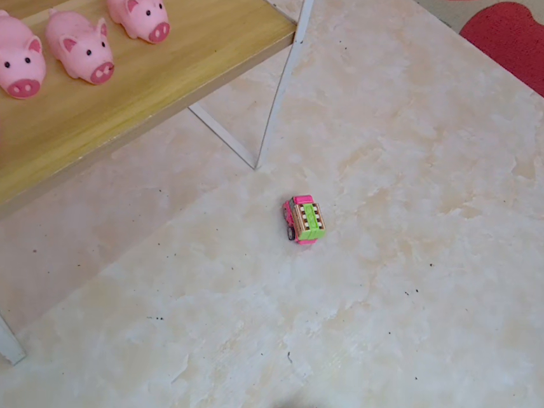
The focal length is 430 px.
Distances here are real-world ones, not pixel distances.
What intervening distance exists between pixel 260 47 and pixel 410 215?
251mm

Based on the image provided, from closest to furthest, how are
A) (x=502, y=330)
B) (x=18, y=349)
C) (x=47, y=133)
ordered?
(x=47, y=133) < (x=18, y=349) < (x=502, y=330)

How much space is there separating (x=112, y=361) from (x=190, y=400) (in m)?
0.072

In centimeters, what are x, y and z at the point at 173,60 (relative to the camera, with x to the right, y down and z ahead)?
(-7.0, -9.2, 29.9)

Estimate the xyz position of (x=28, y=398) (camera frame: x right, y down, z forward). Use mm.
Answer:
(-189, 141, 309)

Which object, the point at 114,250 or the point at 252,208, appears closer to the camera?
the point at 114,250

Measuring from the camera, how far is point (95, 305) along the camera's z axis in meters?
0.357

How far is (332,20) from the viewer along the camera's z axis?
64.5 cm

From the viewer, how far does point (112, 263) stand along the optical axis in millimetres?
380

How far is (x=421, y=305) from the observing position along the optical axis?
419 mm

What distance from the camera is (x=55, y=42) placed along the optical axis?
0.257m

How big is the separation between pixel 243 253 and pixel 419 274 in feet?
0.590

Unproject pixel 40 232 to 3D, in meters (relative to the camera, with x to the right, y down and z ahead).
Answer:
(-0.217, 0.026, 0.383)

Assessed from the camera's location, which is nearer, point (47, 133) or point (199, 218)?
point (47, 133)

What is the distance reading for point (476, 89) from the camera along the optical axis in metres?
0.616

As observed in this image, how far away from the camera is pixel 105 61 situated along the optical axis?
0.865ft

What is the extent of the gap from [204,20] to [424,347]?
1.064 ft

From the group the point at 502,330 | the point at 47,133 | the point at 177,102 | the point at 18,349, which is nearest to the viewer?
the point at 47,133

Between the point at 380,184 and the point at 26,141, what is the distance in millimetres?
364

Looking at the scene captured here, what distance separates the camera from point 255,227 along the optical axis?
16.96 inches

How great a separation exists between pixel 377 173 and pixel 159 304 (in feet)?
0.919

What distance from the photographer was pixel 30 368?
1.049ft

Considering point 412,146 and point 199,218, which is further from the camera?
point 412,146
